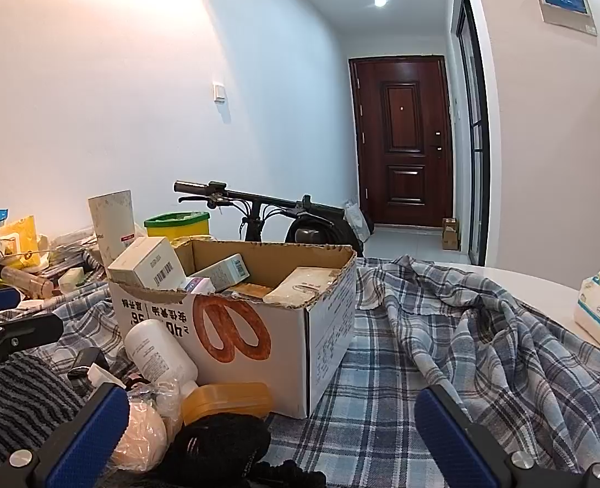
Straight-line distance, the surface at [512, 80] to the surface at [474, 282]? I need it in millimetres. Roughly is fine. Roughly 1346 mm in a straight line.
Which is nearer to the camera, would you say: the surface at [197, 213] or the surface at [135, 455]? I'd say the surface at [135, 455].
What's the distance from my viewpoint to the surface at [211, 135]? I need it in millimetres. Roughly is fine. It's about 1438 mm away.
In this picture, how far from the camera is the surface at [512, 80]? I need it in millimetres. Roughly is fine. The depth is 1176 mm.
Looking at this photo, is the surface at [386, 358] farther from the camera than the surface at [76, 28]? no
From this vantage point, how far off is the surface at [474, 282]? I need it in millimetres. Roughly is fine. Close to 395 mm.
Estimate the real-world distance between the surface at [76, 28] and the surface at [135, 455]. I need it in millimetres. Roughly is fine. The distance is about 1160 mm.
